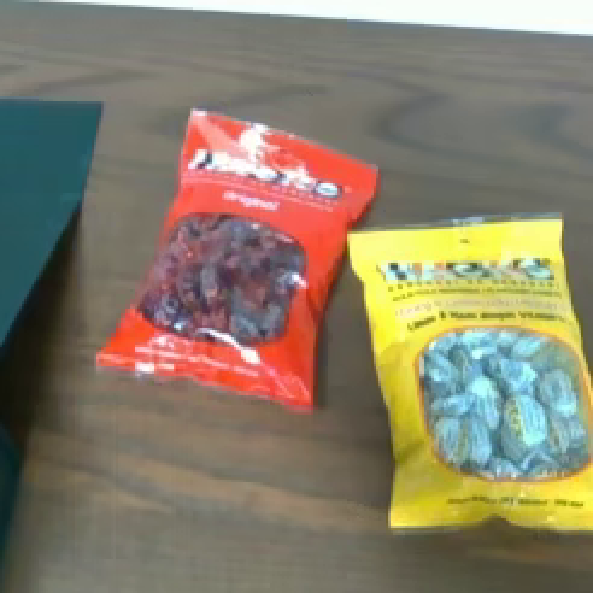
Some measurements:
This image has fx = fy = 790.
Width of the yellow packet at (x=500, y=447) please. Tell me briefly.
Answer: About 9.4 centimetres.
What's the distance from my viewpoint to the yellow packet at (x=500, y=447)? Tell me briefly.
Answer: 35.3 centimetres.
